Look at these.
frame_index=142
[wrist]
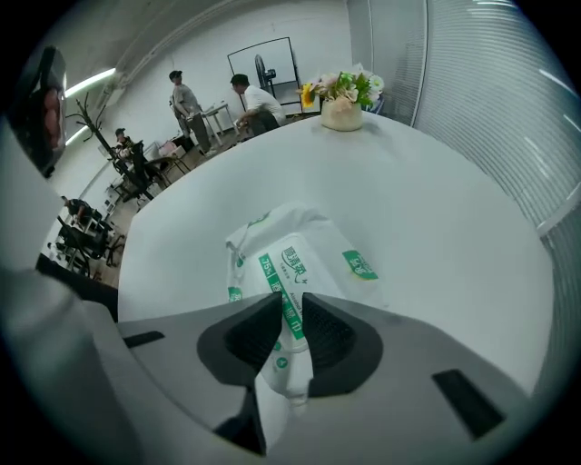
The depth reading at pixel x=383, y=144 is 28.2 centimetres.
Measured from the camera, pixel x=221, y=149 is 250.2 centimetres away.
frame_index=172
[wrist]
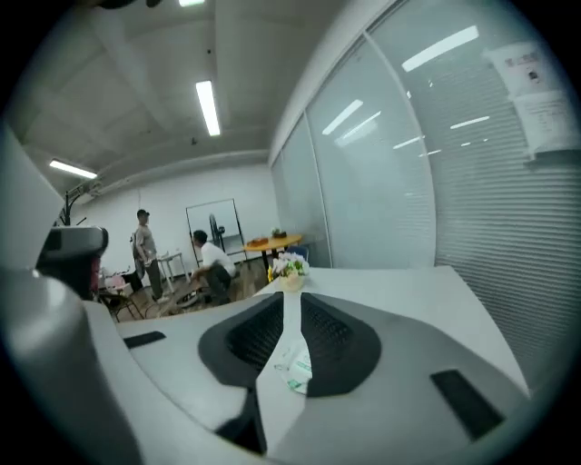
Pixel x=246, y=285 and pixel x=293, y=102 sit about 318.6 centimetres from each other.
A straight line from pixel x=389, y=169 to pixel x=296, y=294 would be 93.6 centimetres long.
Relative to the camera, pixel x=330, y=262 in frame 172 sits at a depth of 171.9 centimetres.
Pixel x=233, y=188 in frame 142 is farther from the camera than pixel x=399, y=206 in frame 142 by 8.5 centimetres.
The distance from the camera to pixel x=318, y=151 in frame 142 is 29.5 centimetres.
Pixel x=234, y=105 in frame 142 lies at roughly 250.1 centimetres from the camera.
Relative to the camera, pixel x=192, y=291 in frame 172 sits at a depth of 206.9 centimetres.
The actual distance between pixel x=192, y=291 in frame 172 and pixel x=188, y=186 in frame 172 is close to 273.2 centimetres.
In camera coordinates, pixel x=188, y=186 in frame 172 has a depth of 314.6 centimetres.
